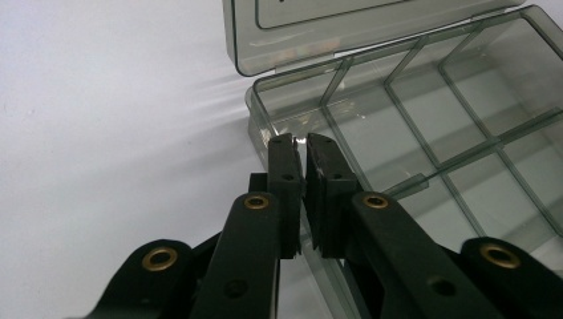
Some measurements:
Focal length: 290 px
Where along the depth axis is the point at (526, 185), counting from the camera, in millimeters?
Roughly 179mm from the viewpoint.

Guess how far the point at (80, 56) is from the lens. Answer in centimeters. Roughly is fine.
It's roughly 15cm from the lens.

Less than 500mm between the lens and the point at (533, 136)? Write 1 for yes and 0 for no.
1

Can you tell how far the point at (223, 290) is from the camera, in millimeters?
It's 50mm away.

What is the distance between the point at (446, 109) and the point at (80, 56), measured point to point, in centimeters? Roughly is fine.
That's roughly 22cm.

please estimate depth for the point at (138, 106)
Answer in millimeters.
150mm from the camera.

